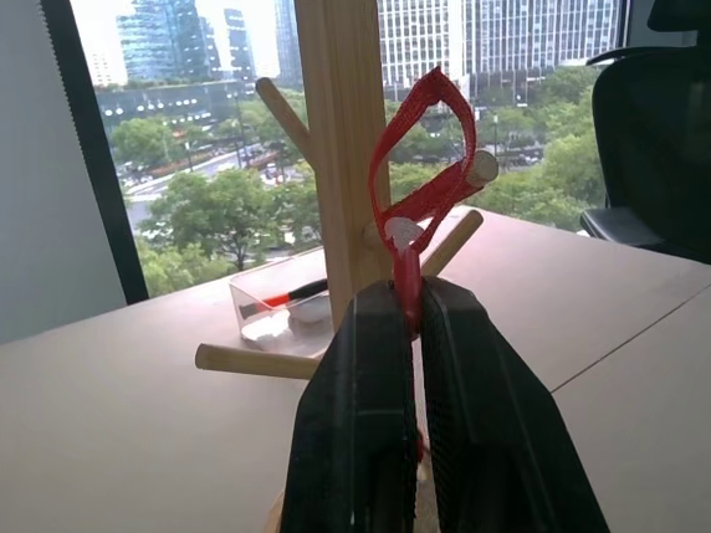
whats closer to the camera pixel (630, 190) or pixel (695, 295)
Pixel (695, 295) is closest.
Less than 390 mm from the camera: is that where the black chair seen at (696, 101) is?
nope
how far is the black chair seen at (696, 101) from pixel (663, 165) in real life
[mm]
Around 126 mm, point to point.
